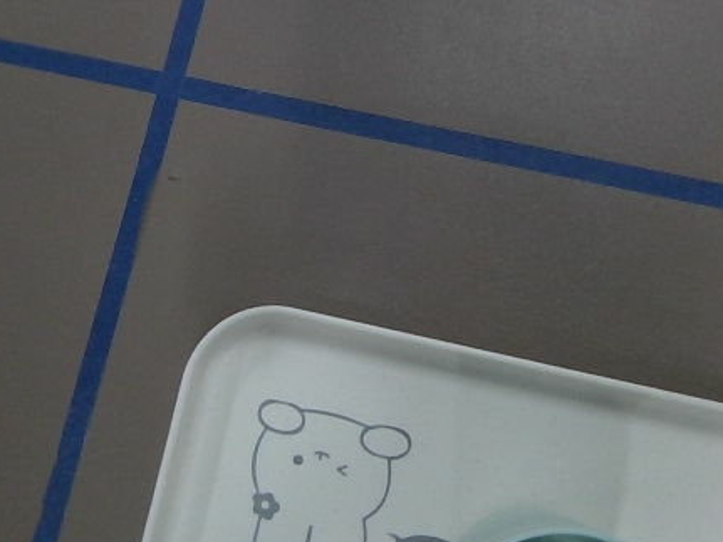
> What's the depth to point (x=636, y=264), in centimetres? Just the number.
32.6
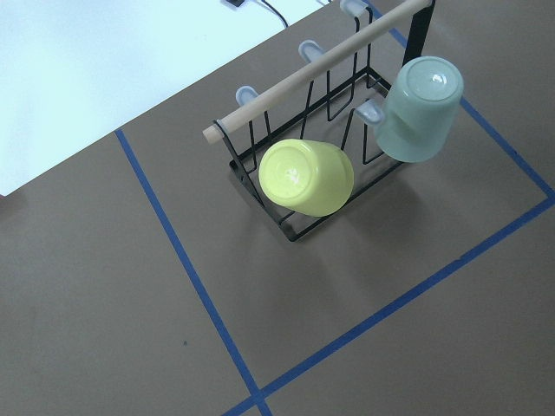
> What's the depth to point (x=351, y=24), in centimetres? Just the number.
57.6
